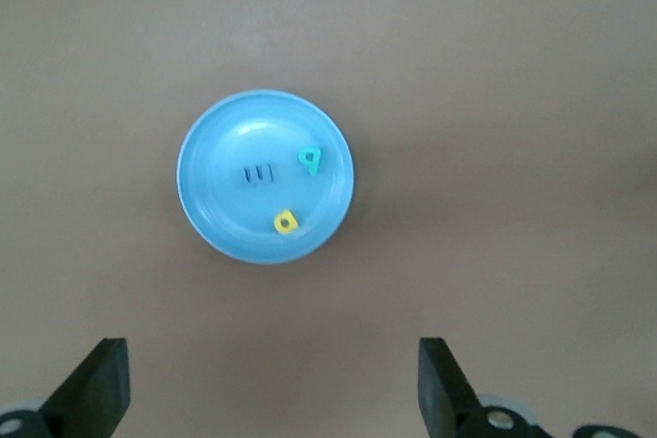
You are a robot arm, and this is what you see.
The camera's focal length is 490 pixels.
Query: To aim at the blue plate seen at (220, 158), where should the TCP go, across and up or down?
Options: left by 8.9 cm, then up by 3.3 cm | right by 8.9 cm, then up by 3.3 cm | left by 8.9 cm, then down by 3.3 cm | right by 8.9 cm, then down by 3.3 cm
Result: left by 8.9 cm, then up by 3.3 cm
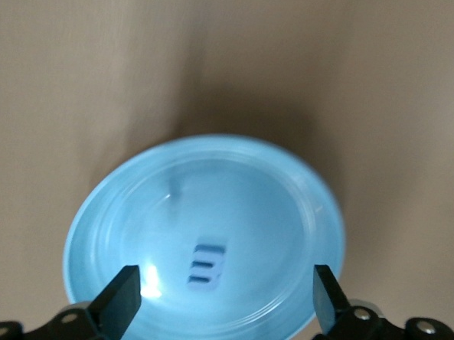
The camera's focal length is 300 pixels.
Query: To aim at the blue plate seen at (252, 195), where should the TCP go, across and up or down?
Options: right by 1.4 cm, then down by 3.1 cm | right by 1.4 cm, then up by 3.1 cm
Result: right by 1.4 cm, then up by 3.1 cm
